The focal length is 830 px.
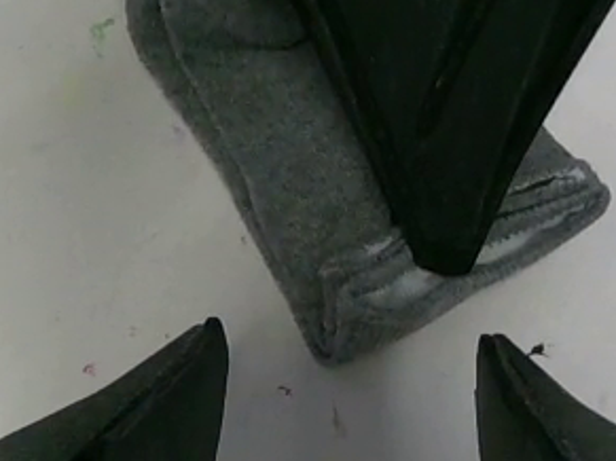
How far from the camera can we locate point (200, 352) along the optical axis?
12.9 cm

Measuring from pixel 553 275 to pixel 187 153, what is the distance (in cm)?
10.1

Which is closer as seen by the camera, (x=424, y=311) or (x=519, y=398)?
(x=519, y=398)

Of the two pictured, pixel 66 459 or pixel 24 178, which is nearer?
pixel 66 459

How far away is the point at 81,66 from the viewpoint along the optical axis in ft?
0.650

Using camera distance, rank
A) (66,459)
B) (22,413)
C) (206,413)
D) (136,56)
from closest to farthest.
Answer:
(66,459) < (206,413) < (22,413) < (136,56)

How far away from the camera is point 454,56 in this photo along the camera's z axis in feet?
0.551

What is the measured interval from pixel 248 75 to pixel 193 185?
2.9cm

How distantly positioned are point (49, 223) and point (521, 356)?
0.110 m

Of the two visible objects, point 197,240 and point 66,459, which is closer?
point 66,459

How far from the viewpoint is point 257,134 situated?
0.198 m

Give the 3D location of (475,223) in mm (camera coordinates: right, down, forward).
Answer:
(37, -2, 183)

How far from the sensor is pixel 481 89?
0.172m

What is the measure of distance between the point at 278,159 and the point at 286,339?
0.042 meters

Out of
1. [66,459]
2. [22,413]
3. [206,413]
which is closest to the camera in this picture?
[66,459]

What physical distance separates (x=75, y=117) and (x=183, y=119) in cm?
2.4

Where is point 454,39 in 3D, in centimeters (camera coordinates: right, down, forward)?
(3.0, -3.9, 16.7)

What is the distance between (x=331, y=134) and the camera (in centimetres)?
20.1

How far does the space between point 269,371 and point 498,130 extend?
0.075 metres

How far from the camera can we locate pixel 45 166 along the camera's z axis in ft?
0.624

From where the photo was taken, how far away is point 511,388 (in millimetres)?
112

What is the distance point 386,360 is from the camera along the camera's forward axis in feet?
0.655

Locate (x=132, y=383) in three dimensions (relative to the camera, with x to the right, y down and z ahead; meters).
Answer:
(-0.023, 0.021, 0.114)
